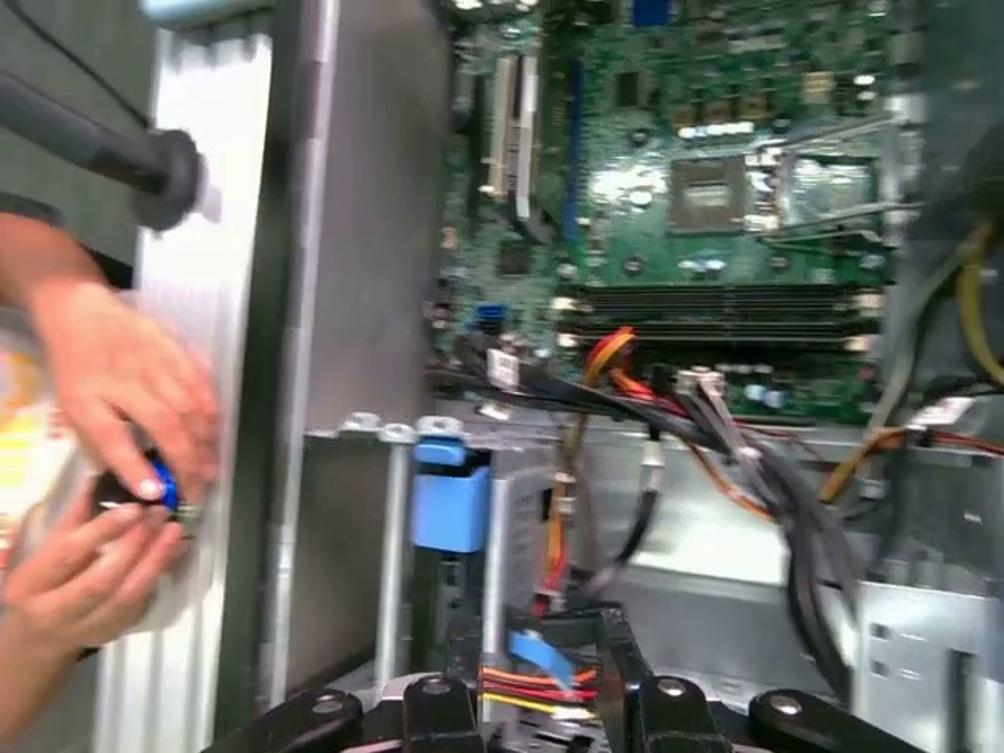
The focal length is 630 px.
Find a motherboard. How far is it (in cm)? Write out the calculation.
Location: (670, 168)
Edges: (449, 179), (896, 216)
Apparent span = sqrt((896 - 449)^2 + (216 - 179)^2) = 449 px
Actual span: about 24.6 cm
Depth = focal length * actual span / apparent span = 630 * 24.6 / 449 = 34.5 cm
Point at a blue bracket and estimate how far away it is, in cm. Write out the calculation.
Location: (451, 498)
Edges: (449, 551), (453, 438)
Apparent span = sqrt((453 - 449)^2 + (551 - 438)^2) = 113 px
Actual span: about 4.1 cm
Depth = focal length * actual span / apparent span = 630 * 4.1 / 113 = 22.9 cm
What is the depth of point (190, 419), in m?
0.447
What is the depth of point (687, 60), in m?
0.345
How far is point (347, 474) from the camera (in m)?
0.312
